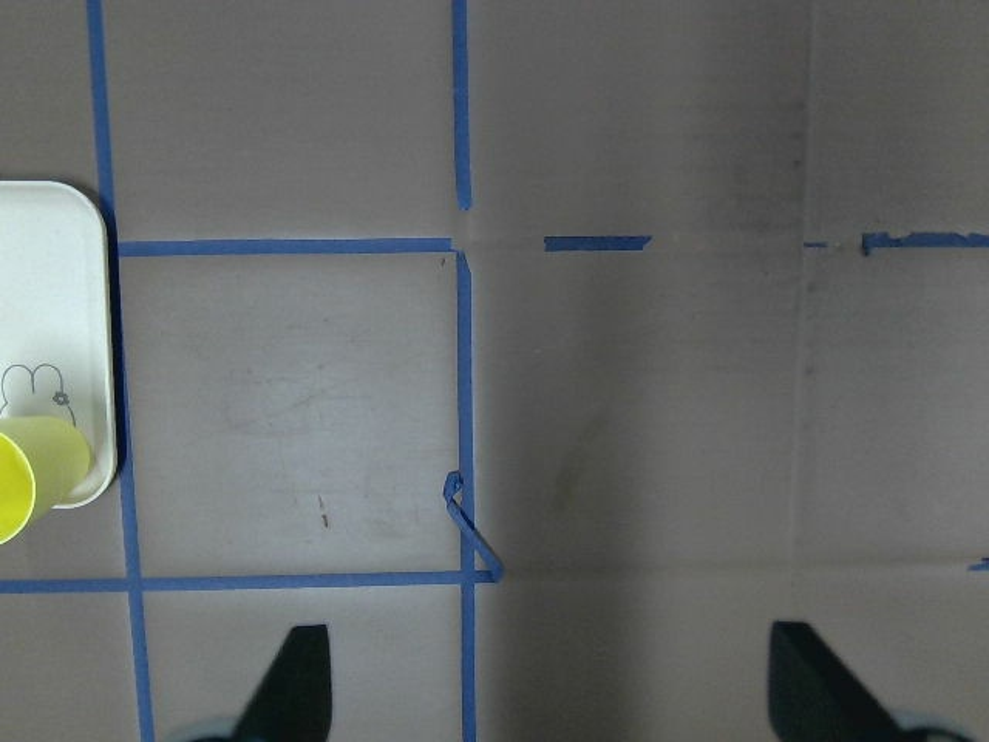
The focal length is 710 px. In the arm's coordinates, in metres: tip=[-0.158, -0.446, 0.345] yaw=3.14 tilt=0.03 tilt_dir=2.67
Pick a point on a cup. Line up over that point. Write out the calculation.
Cup: pixel (47, 456)
Going straight down, the gripper lands at: (503, 396)
Gap right in the image ≈ -0.283 m
Gap up in the image ≈ -0.023 m
Image right, in the arm's axes = (cos(yaw), sin(yaw)) = (cos(3.14), sin(3.14)) = (-1.000, 0.002)
Image up, in the arm's axes = (-sin(yaw), cos(yaw)) = (-0.002, -1.000)
Move = gap right · image right + gap up · image up = -0.283 · (-1.000, 0.002) + (-0.023) · (-0.002, -1.000) = (0.283, 0.022) m
Target = tip + move = (-0.158, -0.446) + (0.283, 0.022) = (0.125, -0.424) m
Distance to move = √(0.283² + 0.022²) = 0.284 m
Lined up before moving (within 0.02 m)? 0.284 ≥ 0.02, so no
